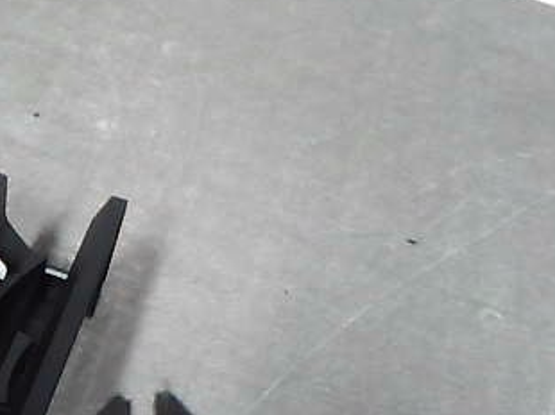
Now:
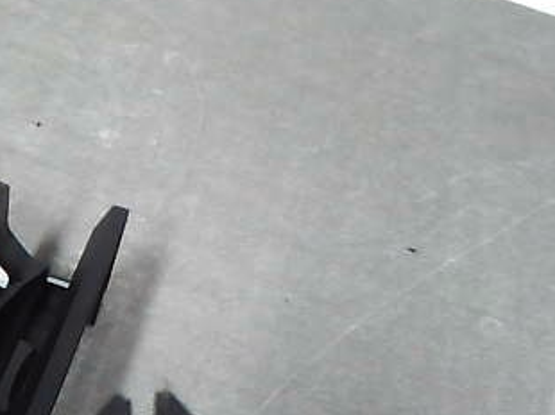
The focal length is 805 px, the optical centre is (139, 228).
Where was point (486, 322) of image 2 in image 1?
[485, 314]
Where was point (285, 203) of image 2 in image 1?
[285, 194]
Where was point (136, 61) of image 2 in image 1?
[135, 51]
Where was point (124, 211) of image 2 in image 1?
[122, 203]
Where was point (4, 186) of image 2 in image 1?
[2, 177]
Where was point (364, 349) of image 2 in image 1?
[363, 341]
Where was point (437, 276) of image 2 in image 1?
[437, 267]
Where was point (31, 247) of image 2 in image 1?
[29, 238]
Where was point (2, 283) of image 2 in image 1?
[0, 274]
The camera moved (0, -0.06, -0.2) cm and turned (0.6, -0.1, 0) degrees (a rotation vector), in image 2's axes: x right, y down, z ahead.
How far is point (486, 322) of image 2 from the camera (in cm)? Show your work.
Match in image 1: (485, 314)
Lens distortion: small
Without the rotation = (485, 314) rotated by (-0.6, 0.1, 0) degrees = (487, 323)
Parallax in x = 487 - 486 = 1 px, too small to triangulate
Estimated depth: about 44.0 cm
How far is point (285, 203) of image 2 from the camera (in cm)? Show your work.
Match in image 1: (285, 194)
Lens distortion: small
Without the rotation = (285, 194) rotated by (-0.6, 0.1, 0) degrees = (286, 202)
Parallax in x = 286 - 285 = 1 px, too small to triangulate
Estimated depth: about 46.7 cm
